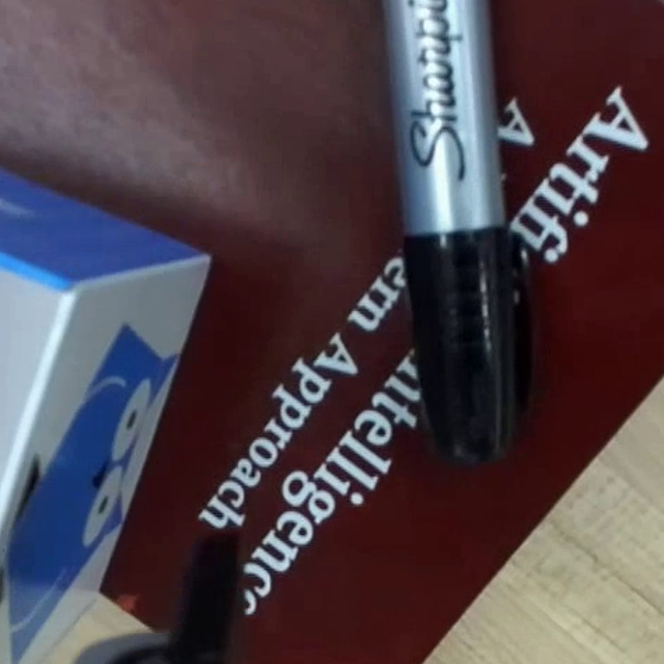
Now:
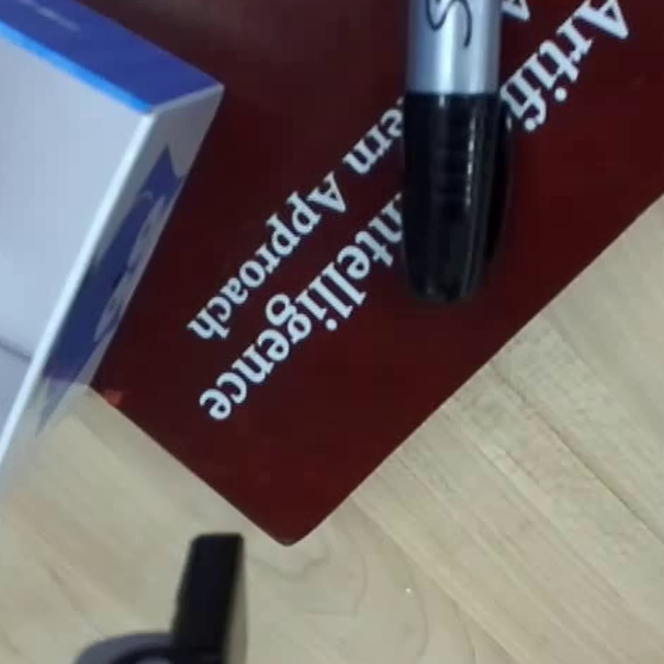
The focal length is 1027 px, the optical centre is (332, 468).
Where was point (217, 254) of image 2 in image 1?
[223, 436]
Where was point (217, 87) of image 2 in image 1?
[200, 259]
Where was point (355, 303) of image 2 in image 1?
[380, 472]
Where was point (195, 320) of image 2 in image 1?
[206, 509]
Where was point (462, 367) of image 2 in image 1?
[512, 532]
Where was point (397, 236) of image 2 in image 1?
[416, 393]
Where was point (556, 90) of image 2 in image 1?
[576, 215]
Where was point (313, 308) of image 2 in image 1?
[334, 483]
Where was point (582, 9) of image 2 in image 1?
[591, 124]
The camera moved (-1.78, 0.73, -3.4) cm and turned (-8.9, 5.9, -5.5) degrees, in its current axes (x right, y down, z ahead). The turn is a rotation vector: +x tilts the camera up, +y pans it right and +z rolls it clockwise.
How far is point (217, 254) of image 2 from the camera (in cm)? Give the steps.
Match in image 1: (223, 436)
Lens distortion: small
Without the rotation = (223, 436) rotated by (8.9, -5.9, 5.5) degrees = (123, 256)
Shift in x = 123 - 217 = -94 px
Pixels from centre = 123 - 332 = -209 px
Depth = (focal length * move right - pixels from centre * move ahead) / shift = (1027 * (-1.78) - (-209) * (-3.4)) / (-94) = (-1828.06 - 710.6) / (-94) = -2538.66 / (-94) = 27.0 cm
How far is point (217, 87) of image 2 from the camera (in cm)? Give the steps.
Match in image 1: (200, 259)
Lens distortion: small
Without the rotation = (200, 259) rotated by (8.9, -5.9, 5.5) degrees = (112, 62)
Shift in x = 112 - 217 = -105 px
Pixels from centre = 112 - 332 = -220 px
Depth = (focal length * move right - pixels from centre * move ahead) / shift = (1027 * (-1.78) - (-220) * (-3.4)) / (-105) = (-1828.06 - 748) / (-105) = -2576.06 / (-105) = 24.5 cm
